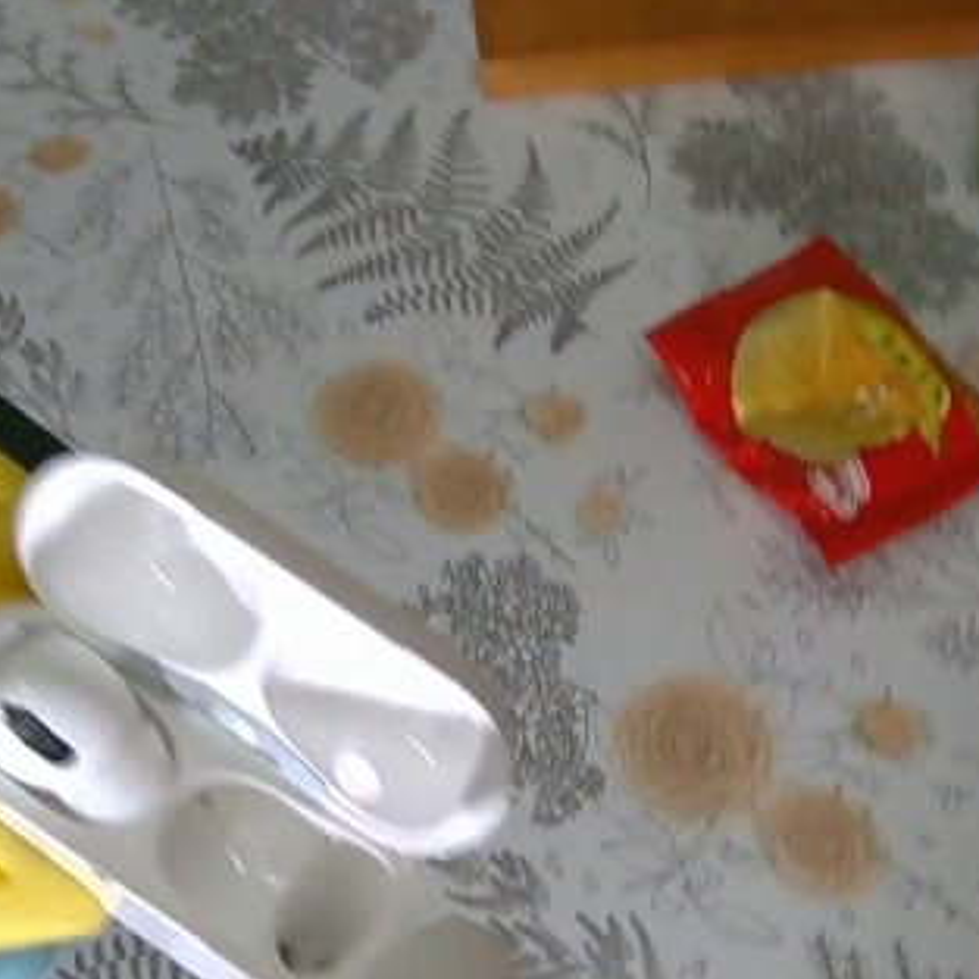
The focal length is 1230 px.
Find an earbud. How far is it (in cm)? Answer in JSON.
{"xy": [54, 717], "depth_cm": 12.4}
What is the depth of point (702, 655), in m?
0.347
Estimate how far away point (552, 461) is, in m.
0.380
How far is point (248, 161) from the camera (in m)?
0.448
